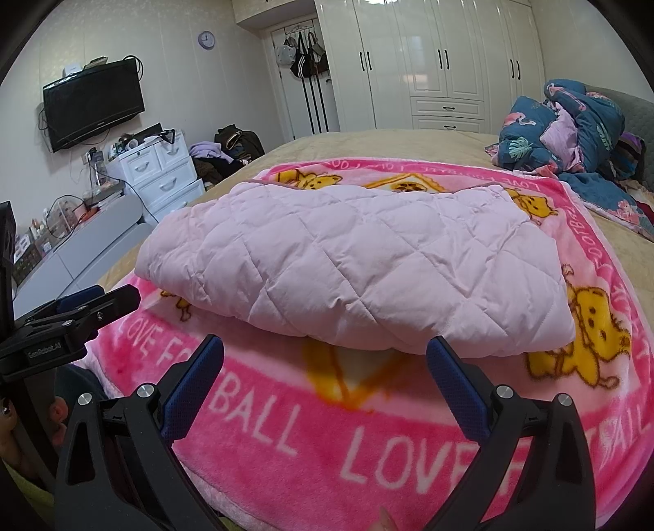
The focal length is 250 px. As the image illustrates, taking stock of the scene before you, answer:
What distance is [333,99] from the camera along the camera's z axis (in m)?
2.748

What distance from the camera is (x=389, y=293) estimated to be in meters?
0.202

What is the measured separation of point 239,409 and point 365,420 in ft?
0.410

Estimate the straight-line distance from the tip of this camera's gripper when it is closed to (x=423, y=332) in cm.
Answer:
9.5

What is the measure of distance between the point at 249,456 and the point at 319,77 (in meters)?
3.587

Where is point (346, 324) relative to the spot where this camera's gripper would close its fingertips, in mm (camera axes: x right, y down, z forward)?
(17, 12, 84)

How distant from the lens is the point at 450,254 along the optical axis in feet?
0.726

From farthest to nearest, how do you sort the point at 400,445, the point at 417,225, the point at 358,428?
the point at 417,225 > the point at 358,428 > the point at 400,445

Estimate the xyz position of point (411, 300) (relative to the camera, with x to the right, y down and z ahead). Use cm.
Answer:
(7.0, 2.6, 19.4)

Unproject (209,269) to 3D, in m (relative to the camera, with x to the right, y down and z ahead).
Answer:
(-0.133, 0.002, 0.267)

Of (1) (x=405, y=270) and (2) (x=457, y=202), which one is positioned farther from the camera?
(2) (x=457, y=202)

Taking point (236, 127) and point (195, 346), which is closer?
point (195, 346)

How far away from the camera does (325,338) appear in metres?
0.234

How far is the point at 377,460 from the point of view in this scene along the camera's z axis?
0.161 m

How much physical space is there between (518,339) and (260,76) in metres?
3.629

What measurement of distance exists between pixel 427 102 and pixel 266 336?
8.832 feet

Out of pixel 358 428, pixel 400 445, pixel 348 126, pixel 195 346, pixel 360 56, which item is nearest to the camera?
pixel 400 445

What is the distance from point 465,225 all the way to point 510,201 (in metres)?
0.135

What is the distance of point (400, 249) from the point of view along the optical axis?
0.764 ft

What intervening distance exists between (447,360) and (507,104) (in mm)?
2952

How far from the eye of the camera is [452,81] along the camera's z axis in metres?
1.734

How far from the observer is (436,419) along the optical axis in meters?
0.179

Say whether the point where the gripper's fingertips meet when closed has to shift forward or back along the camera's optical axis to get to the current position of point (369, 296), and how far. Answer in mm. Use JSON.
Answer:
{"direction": "forward", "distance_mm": 77}

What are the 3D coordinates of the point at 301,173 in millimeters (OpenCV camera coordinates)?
(-76, -296, 746)

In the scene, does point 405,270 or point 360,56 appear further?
point 360,56

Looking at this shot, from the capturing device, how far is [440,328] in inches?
7.04

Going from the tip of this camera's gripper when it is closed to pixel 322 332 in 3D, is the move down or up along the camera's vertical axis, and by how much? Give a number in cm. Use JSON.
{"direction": "down", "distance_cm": 2.3}
